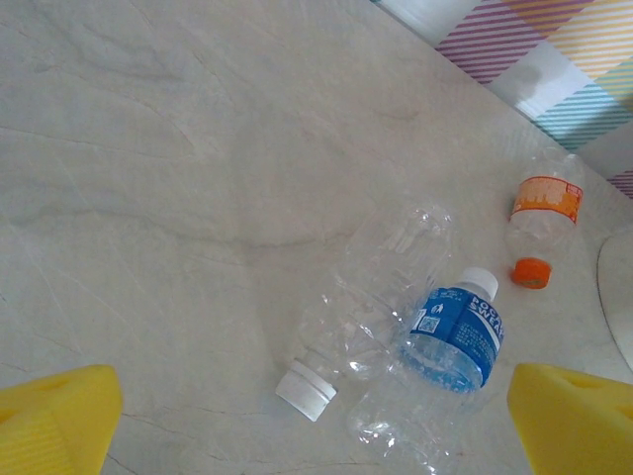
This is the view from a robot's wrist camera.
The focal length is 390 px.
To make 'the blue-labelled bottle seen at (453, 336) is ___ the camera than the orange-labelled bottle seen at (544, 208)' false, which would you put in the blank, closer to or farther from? farther from
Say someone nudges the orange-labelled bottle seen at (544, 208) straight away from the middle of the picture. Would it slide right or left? right
